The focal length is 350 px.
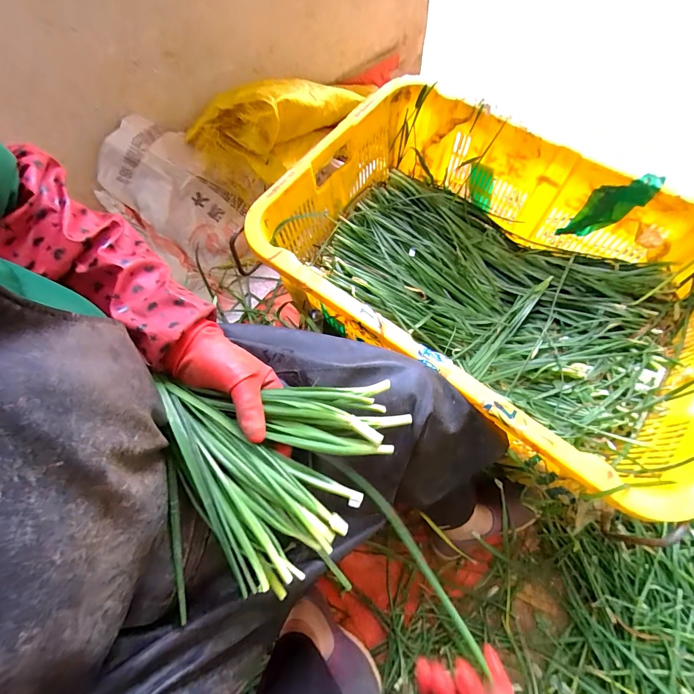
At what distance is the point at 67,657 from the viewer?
197mm

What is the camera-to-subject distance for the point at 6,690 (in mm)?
165

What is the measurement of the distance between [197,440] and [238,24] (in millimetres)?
837

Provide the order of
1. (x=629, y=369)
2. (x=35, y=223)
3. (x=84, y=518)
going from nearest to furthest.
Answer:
(x=84, y=518), (x=35, y=223), (x=629, y=369)

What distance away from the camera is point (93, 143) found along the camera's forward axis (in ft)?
2.391

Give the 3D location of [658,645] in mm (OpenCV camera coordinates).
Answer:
(487, 467, 532)

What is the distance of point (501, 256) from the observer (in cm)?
71.6

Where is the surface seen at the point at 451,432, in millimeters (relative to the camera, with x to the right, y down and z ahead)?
(124, 101, 406)

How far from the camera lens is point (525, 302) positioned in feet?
2.087

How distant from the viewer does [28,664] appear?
0.567 ft

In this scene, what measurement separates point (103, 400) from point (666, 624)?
2.767 feet

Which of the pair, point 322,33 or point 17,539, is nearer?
point 17,539

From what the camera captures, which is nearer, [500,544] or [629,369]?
[629,369]

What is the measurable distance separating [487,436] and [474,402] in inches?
2.80

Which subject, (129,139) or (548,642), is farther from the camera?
(129,139)

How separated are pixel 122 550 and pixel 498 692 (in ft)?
0.955

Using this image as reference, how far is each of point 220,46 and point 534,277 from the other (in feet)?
2.591

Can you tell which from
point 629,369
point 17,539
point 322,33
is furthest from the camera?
point 322,33

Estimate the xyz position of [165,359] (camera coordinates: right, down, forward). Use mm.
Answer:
(-171, 12, 328)

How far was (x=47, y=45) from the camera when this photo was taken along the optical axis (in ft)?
1.943

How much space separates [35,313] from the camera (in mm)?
199

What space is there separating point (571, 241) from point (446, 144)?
1.008 feet

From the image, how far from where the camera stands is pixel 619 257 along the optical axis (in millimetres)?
631
